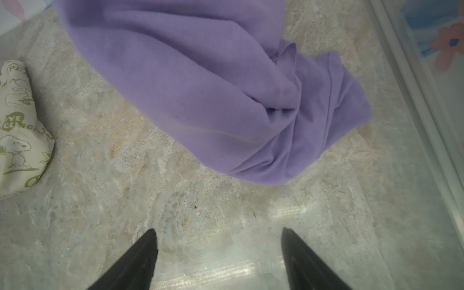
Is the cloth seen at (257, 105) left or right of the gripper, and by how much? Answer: right by 3.2 cm
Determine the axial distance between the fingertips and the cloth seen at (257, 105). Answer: around 7.0 cm
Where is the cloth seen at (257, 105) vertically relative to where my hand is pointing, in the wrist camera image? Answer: up by 5.5 cm
